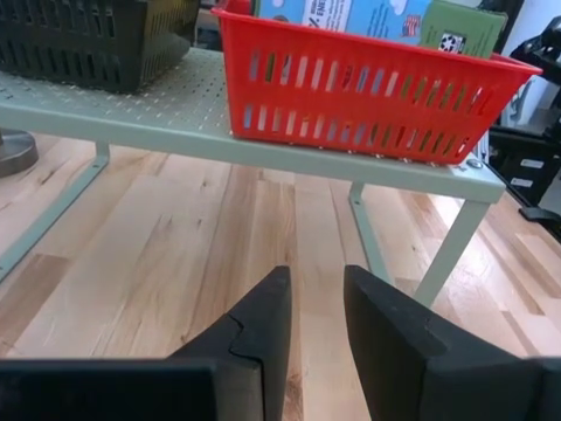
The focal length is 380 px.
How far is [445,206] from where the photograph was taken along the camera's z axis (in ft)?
1.550

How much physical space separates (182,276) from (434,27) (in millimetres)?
236

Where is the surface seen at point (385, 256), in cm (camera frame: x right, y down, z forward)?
(10.1, 4.4, 36.3)

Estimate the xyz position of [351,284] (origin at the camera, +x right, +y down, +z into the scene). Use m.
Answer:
(0.018, 0.018, 0.094)

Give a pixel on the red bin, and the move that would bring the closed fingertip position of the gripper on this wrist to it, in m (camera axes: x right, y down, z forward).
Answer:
(366,98), offset (0.030, -0.074, 0.073)

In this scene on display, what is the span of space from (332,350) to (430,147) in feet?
0.492

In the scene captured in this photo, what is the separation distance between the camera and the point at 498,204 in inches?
19.95

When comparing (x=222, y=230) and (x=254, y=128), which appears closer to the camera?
(x=254, y=128)

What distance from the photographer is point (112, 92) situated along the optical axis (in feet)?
0.737

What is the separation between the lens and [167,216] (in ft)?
1.186

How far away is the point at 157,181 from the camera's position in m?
0.409

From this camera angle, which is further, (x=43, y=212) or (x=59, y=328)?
(x=43, y=212)

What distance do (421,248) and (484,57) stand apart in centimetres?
23.4

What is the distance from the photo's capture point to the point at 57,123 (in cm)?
18.7

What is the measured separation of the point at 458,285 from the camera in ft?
1.128

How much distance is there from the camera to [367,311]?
0.271ft

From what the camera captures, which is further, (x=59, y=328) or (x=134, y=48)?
(x=59, y=328)

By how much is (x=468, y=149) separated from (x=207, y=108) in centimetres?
14.9
